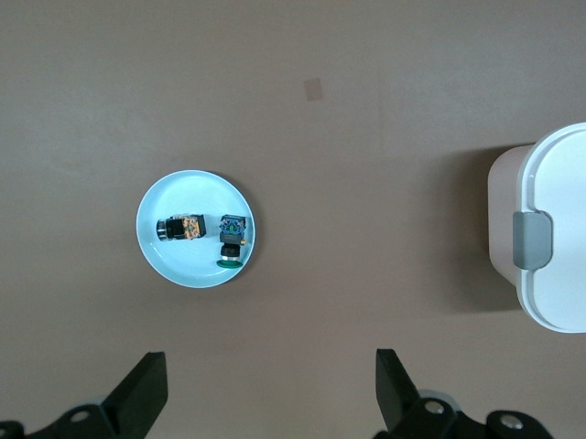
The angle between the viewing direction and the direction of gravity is 11°.
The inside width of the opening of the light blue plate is 17.3cm.
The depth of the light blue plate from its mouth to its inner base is 1.3cm.
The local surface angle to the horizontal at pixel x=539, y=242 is 1°.
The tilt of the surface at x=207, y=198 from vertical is 88°.
